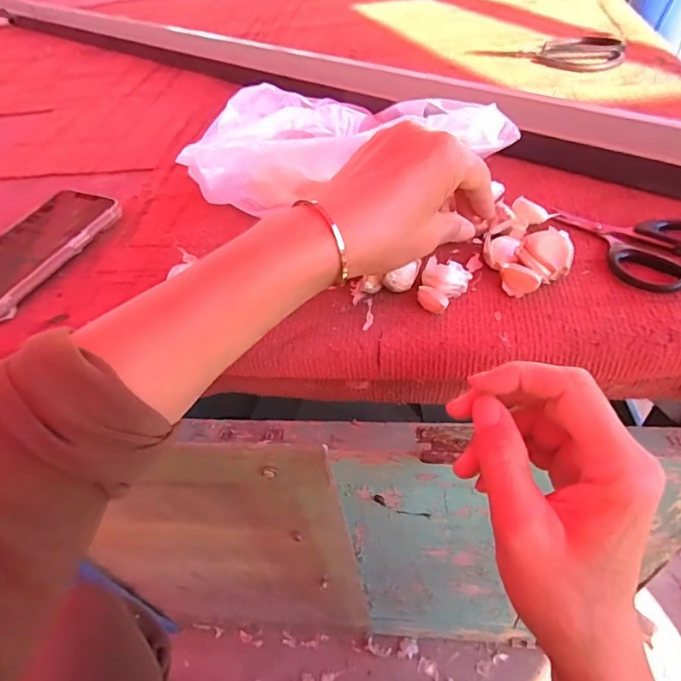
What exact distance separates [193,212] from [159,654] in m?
0.47

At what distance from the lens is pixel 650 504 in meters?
0.18

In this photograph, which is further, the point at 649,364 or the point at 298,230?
the point at 649,364

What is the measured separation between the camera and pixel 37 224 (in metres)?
0.41

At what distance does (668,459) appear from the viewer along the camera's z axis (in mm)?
345

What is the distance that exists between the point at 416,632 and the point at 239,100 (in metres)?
0.84

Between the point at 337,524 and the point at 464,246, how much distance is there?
0.970ft

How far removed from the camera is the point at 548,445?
241 millimetres

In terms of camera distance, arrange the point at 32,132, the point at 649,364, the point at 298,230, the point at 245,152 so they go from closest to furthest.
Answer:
the point at 298,230
the point at 649,364
the point at 245,152
the point at 32,132

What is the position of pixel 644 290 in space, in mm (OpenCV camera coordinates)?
(193, -31, 300)

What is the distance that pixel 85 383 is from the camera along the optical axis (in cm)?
20.9

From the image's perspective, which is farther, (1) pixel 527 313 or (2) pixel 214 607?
(2) pixel 214 607

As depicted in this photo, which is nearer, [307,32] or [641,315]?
[641,315]

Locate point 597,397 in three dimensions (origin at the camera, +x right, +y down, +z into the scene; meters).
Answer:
(0.109, 0.025, 0.198)

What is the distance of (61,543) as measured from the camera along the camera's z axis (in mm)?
225

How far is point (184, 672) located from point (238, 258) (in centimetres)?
87.3

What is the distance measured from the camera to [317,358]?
1.007ft

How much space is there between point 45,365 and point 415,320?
0.671 ft

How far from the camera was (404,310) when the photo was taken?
0.32m

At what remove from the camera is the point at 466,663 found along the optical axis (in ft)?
2.52

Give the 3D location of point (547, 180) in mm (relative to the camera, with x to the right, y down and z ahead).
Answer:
(173, -133, 401)

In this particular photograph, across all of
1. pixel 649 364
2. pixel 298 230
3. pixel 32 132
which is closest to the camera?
pixel 298 230

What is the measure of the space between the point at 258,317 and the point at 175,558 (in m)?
0.48
